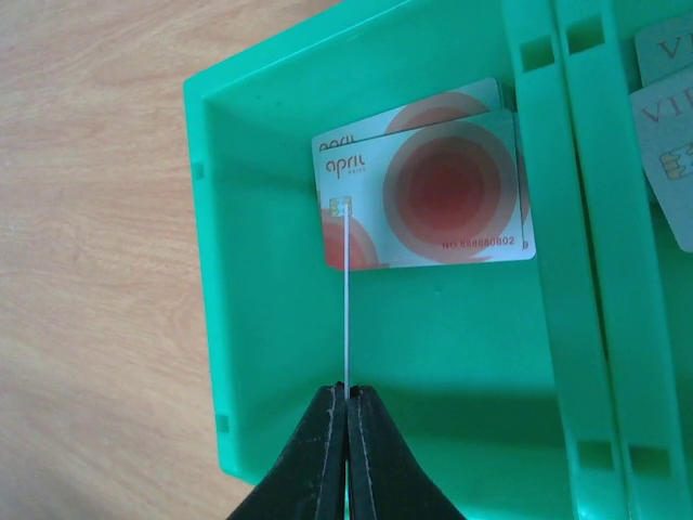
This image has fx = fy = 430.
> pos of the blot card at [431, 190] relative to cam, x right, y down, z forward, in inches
1.4, -1.0, 6.7
